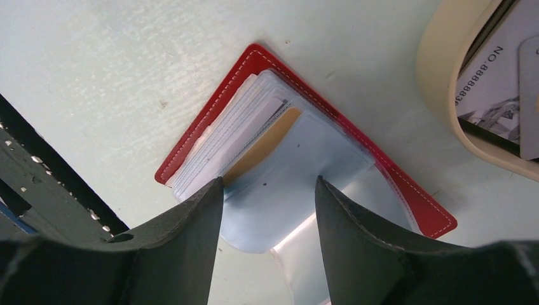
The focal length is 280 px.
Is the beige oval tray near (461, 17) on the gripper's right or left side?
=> right
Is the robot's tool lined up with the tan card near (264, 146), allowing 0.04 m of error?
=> yes
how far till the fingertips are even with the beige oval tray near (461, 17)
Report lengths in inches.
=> 0.5 in
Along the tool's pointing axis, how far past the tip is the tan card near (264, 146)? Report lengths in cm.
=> 0.6 cm
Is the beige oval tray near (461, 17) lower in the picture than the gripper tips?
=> no
